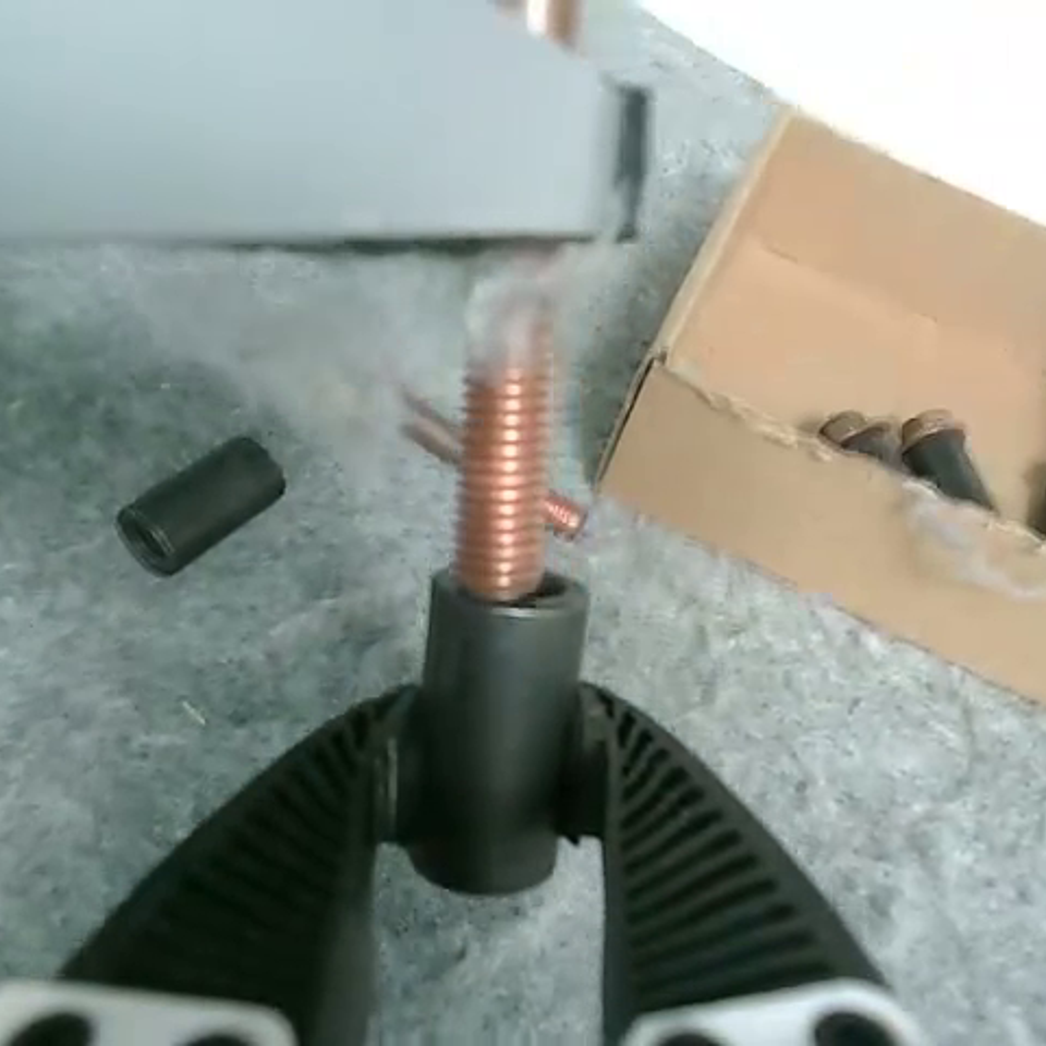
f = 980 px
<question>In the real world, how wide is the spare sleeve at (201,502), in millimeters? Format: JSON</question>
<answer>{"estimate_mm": 18}</answer>
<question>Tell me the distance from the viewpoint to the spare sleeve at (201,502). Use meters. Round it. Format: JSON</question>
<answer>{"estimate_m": 0.22}</answer>
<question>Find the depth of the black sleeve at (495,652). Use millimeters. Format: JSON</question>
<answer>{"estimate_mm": 112}</answer>
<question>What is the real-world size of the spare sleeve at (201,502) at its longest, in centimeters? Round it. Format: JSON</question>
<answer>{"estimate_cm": 4}</answer>
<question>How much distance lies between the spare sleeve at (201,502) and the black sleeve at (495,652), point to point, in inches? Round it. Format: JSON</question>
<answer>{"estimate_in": 5}</answer>
